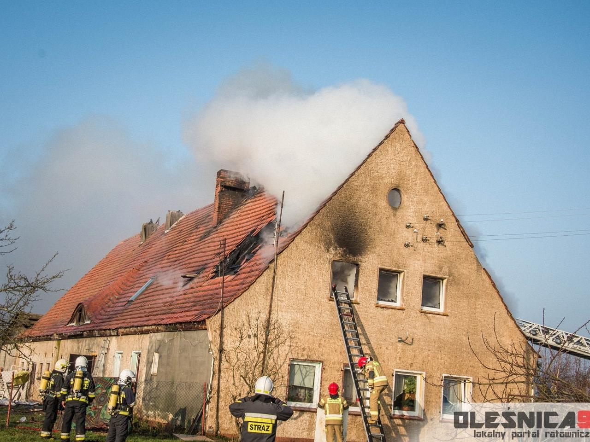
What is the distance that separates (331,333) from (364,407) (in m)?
1.92

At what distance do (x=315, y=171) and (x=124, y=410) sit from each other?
8.03m

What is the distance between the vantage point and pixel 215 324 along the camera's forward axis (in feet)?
45.5

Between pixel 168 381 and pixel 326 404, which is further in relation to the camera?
pixel 168 381

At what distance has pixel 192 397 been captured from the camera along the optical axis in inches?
559

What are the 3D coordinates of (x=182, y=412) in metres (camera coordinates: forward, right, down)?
(14.44, -2.54, 4.34)

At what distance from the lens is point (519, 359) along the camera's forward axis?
16.8 metres

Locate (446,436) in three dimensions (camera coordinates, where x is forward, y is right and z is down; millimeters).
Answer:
(15766, 3748, 5345)

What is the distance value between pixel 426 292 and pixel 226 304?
558 cm

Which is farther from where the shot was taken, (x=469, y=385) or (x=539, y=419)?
(x=469, y=385)

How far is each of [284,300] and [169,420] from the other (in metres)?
3.87

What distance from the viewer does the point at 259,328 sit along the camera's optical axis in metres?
14.3

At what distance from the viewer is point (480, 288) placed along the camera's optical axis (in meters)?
17.0

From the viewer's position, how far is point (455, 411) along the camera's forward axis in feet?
53.0

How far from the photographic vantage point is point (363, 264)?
619 inches

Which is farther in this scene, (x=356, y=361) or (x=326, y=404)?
(x=356, y=361)

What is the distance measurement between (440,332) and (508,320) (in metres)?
2.30

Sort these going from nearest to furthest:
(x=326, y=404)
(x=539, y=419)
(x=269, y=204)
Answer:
(x=539, y=419), (x=326, y=404), (x=269, y=204)

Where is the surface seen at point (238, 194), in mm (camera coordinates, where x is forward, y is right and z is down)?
(21797, -1917, -891)

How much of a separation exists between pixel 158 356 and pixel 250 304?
132 inches

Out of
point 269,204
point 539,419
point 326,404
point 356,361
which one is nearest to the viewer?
point 539,419

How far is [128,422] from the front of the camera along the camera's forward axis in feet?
36.7

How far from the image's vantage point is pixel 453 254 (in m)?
16.9
